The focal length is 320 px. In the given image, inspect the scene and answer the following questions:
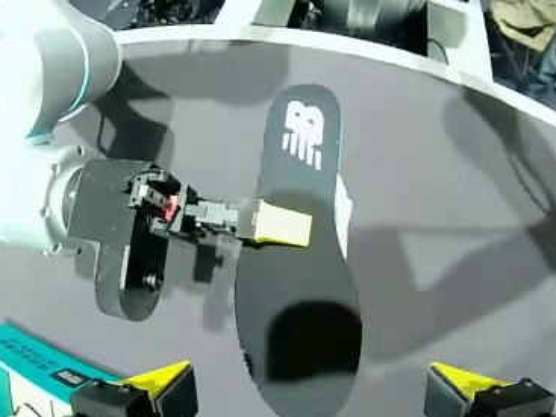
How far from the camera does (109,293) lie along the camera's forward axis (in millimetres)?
194

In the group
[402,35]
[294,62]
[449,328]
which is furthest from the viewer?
[402,35]

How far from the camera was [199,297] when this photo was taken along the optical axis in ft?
1.45

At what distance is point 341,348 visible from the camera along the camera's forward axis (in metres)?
0.20

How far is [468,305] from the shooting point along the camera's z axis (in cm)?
41.1

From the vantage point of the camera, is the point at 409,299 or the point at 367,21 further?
the point at 367,21

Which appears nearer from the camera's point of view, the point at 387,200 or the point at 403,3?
the point at 387,200

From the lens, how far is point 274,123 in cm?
25.1

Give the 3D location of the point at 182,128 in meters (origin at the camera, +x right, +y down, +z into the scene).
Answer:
(-0.159, -0.134, 0.505)

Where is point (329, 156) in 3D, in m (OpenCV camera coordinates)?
(0.038, -0.039, 0.237)

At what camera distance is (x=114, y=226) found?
200 millimetres

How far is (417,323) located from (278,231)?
0.32 m

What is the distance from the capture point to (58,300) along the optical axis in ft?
1.51

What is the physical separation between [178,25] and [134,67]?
1113mm

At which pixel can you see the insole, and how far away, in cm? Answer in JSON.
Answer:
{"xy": [299, 257], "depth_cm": 22.0}

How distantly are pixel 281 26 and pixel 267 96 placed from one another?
0.45m

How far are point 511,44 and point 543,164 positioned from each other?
128.8 centimetres

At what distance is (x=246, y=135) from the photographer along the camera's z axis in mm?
492
